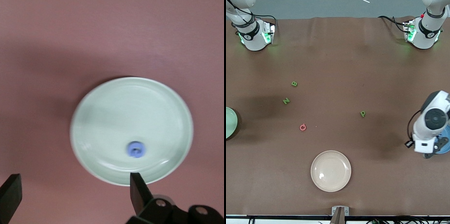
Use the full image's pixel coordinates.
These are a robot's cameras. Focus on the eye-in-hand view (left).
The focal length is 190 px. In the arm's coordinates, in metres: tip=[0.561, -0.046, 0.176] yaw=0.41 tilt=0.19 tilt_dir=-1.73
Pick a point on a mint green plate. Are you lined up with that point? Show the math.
Mint green plate: at (92, 112)
Spot straight below the gripper: (91, 115)
Gap right in the picture ~ 0.001 m
Gap up in the picture ~ 0.006 m
Picture right, in the arm's axes = (cos(yaw), sin(yaw)) = (cos(0.41), sin(0.41)) = (0.917, 0.399)
Picture up, in the arm's axes = (-sin(yaw), cos(yaw)) = (-0.399, 0.917)
Move = gap right * picture right + gap up * picture up = 0.001 * (0.917, 0.399) + 0.006 * (-0.399, 0.917) = (-0.001, 0.006) m
New position = tip + move = (0.561, -0.046) + (-0.001, 0.006) = (0.560, -0.040) m
Distance to move = sqrt((-0.001)**2 + 0.006**2) = 0.006 m
Lined up (within 0.02 m)? 0.006 < 0.02, so yes
